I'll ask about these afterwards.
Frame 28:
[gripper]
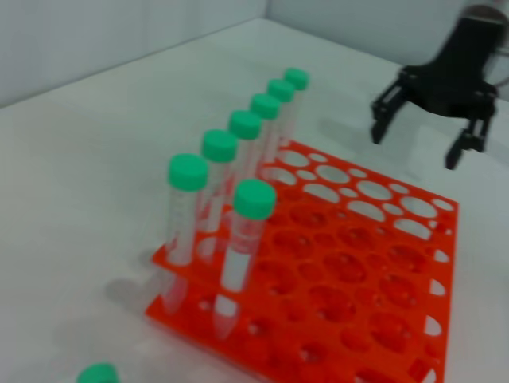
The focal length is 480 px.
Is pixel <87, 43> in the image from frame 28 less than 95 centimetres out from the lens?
Yes.
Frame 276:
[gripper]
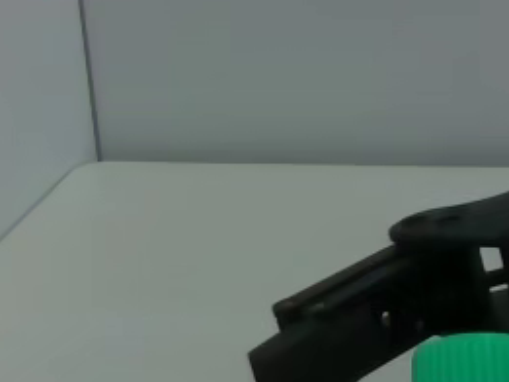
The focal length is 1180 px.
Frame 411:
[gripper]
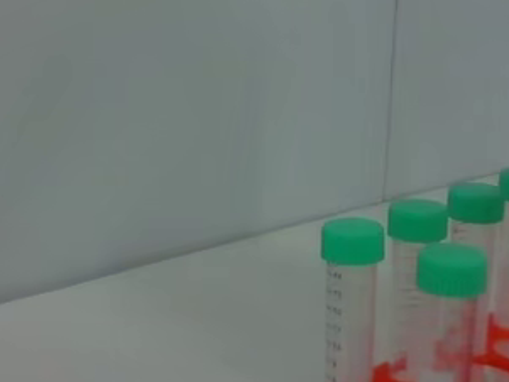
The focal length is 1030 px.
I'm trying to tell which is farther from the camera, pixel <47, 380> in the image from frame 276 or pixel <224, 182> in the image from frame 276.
pixel <224, 182> in the image from frame 276
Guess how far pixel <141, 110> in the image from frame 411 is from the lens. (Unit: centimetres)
61.4
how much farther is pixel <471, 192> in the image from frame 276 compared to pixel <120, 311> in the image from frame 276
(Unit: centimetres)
13.9
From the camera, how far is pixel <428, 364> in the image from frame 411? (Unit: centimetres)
32.3
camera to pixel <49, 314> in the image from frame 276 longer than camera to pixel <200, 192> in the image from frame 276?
No.
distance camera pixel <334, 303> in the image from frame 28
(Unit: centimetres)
28.4
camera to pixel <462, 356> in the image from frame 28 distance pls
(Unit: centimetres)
33.6
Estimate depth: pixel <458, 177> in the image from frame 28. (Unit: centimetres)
55.5
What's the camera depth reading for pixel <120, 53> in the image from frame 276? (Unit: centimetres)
82.2
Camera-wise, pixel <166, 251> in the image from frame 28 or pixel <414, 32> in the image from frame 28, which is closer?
pixel <166, 251> in the image from frame 28
